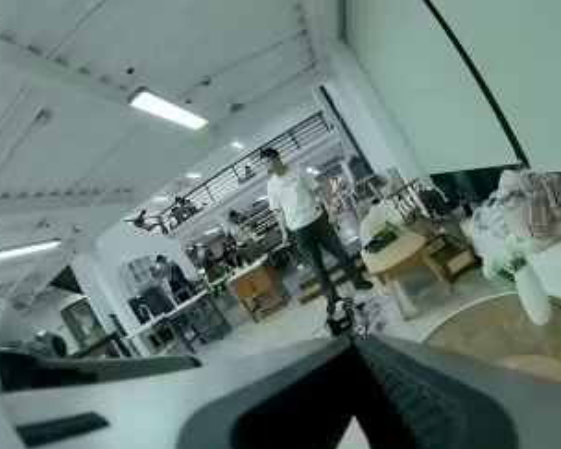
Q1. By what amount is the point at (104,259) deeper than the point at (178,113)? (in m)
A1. ~2.55 m

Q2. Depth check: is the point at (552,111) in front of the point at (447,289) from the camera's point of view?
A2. yes

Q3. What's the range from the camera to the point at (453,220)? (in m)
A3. ~1.86 m

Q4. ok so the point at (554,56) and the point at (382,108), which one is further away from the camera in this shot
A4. the point at (382,108)

